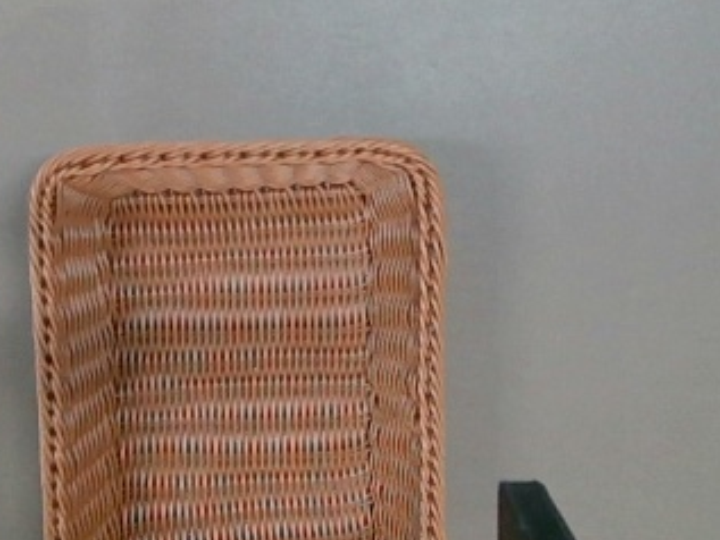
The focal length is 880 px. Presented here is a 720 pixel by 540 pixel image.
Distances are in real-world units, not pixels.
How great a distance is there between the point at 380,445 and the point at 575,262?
179 millimetres

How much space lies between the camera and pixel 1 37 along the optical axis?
0.537 m

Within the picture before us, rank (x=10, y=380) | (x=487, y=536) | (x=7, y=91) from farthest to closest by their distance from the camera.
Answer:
(x=487, y=536), (x=10, y=380), (x=7, y=91)

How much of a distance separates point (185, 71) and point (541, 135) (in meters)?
0.237

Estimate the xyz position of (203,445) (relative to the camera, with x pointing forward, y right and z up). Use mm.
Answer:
(600, -106, -117)

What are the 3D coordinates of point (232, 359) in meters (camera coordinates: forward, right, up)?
(0.590, -0.085, -0.059)

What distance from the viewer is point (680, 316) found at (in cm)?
61.4

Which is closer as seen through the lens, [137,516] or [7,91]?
[7,91]

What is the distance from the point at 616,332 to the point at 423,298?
15.7 cm

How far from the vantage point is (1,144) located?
550mm

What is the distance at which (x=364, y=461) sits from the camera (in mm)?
612

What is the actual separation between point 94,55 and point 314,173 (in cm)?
16.1

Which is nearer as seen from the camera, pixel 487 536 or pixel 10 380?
pixel 10 380

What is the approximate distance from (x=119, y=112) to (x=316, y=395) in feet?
0.751

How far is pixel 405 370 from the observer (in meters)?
0.562

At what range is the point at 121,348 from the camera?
1.909ft

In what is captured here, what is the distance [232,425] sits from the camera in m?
0.599

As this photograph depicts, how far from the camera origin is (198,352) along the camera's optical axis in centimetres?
58.7

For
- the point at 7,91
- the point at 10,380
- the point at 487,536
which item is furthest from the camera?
the point at 487,536

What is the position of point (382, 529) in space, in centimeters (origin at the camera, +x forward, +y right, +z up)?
(61.6, 1.4, -17.4)

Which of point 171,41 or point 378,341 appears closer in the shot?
point 171,41

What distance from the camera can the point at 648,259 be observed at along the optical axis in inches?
23.78

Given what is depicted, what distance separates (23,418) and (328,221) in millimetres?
243
